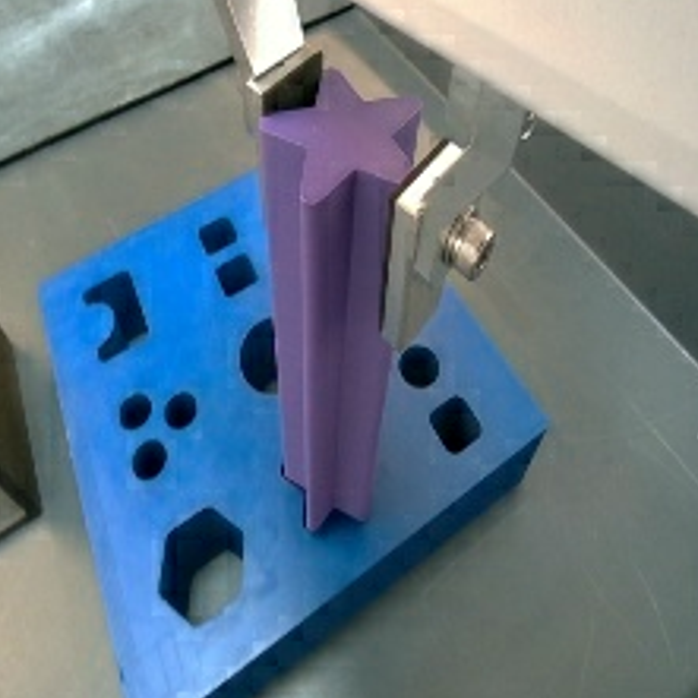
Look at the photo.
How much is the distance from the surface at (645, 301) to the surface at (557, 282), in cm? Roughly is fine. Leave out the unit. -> 6
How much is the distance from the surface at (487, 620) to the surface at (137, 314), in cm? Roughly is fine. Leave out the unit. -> 27
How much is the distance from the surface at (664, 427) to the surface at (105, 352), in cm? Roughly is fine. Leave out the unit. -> 35
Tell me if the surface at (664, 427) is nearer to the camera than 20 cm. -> No
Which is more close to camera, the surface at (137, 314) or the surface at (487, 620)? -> surface at (487, 620)
